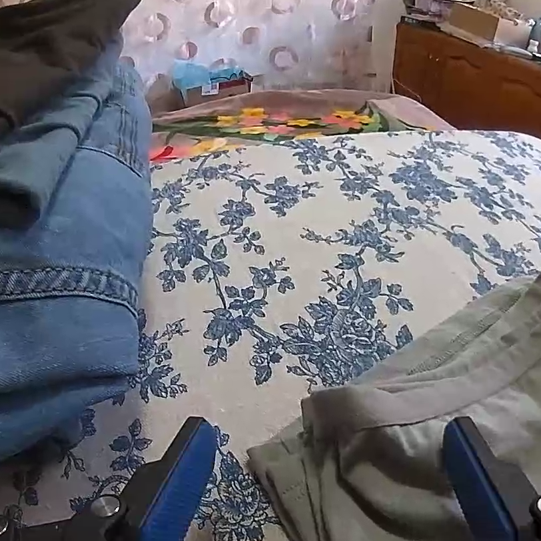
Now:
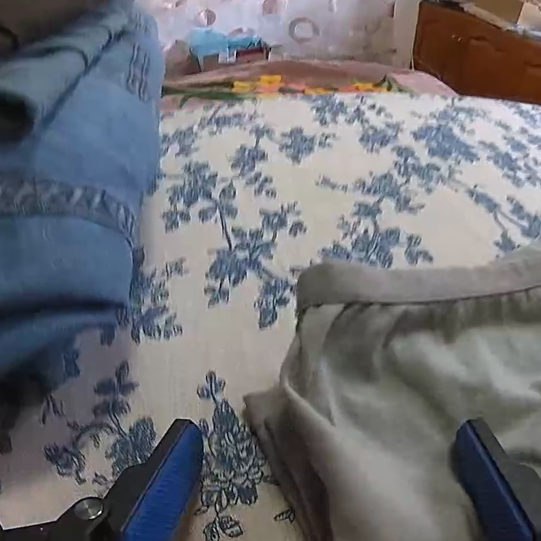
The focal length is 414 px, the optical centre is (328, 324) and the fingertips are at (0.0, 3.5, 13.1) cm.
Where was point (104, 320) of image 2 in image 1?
[117, 390]
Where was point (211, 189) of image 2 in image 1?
[203, 247]
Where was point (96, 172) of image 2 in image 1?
[98, 247]
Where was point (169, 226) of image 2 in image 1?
[166, 286]
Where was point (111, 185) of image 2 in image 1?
[114, 262]
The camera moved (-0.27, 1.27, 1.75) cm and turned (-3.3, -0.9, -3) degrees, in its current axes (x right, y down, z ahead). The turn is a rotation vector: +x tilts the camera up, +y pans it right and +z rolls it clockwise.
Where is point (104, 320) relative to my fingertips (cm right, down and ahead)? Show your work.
In image 1: (117, 390)
Lens distortion: too large to triangulate
Estimated depth ≈ 11.5 cm
Right of the camera ≈ -7.0 cm
Down from the camera ≈ -0.1 cm
From the fingertips = (right, down, depth) − fingertips = (-7.0, -0.1, 11.5) − (0.0, 3.5, 13.1) = (-7.0, -3.6, -1.6) cm
Between the fingers? no
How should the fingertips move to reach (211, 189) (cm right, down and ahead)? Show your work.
In image 1: (203, 247)
Lens distortion: too large to triangulate
Estimated depth ≈ 22.1 cm
Right of the camera ≈ -6.7 cm
Down from the camera ≈ -7.7 cm
From the fingertips = (right, down, depth) − fingertips = (-6.7, -7.7, 22.1) − (0.0, 3.5, 13.1) = (-6.7, -11.2, 9.0) cm
Between the fingers? no
